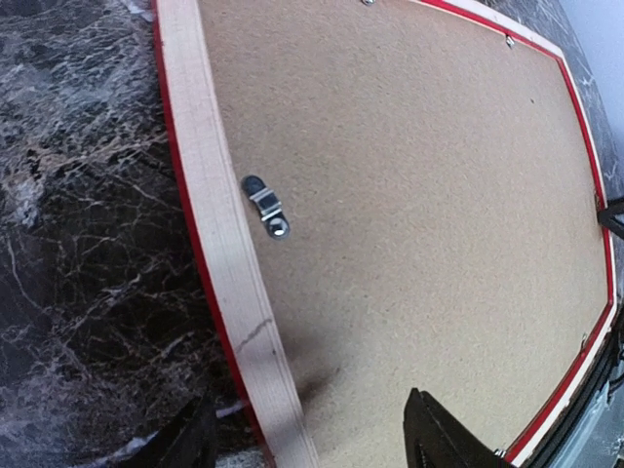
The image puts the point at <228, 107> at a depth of 4.4 inches.
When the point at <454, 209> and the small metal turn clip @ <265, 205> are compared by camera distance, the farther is the point at <454, 209>.
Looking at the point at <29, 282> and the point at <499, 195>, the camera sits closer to the point at <29, 282>.
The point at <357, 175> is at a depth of 5.3 inches.
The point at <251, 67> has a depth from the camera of 4.6 inches.
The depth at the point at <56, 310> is 3.4 inches.
